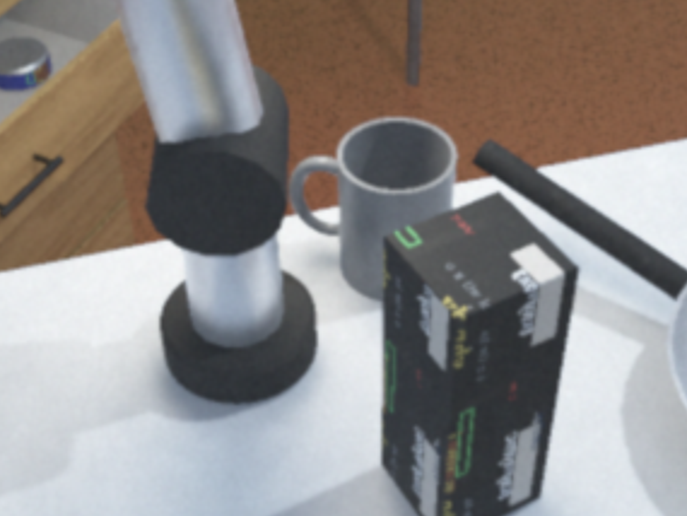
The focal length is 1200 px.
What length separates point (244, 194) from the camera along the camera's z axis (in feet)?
2.17

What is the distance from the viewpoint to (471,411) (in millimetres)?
627

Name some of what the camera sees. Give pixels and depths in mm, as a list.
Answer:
- box (471, 362): 599 mm
- mug (379, 210): 787 mm

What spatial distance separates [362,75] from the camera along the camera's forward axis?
2.52 m

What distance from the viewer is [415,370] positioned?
2.097 ft

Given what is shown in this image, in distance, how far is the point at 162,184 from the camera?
0.66m

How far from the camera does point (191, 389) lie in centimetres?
78.1

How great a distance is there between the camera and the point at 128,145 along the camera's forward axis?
2366 millimetres

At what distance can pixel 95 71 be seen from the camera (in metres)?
1.41
